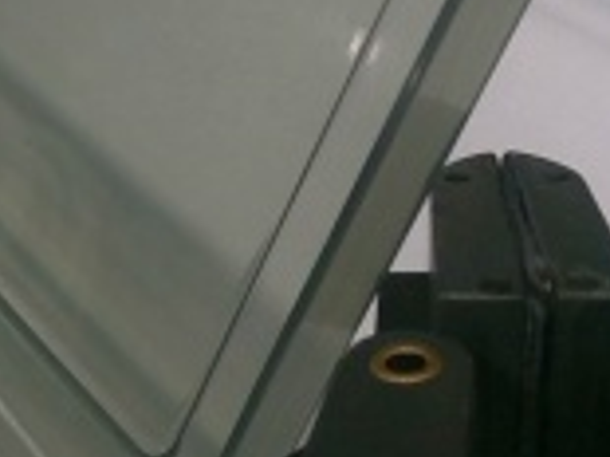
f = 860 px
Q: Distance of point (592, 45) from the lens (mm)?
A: Somewhere near 198 millimeters.
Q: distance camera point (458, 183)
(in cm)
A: 11.1 centimeters or so.
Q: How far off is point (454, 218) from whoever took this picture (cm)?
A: It's 9.5 centimeters away.
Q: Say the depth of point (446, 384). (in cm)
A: 6.9 centimeters, roughly.
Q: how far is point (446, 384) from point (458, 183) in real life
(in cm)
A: About 4.7 centimeters apart.
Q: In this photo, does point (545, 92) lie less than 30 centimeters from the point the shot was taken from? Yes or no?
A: yes
